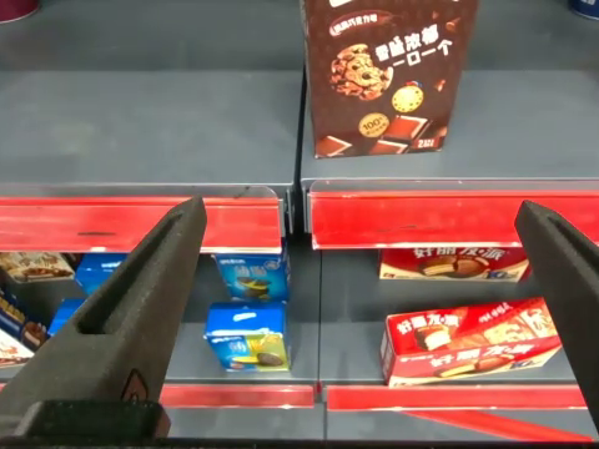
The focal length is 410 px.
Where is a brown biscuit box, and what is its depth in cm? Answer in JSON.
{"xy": [384, 44], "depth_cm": 23.0}
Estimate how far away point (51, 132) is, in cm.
31.1
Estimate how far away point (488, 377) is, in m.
0.607
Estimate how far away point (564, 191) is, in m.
0.291
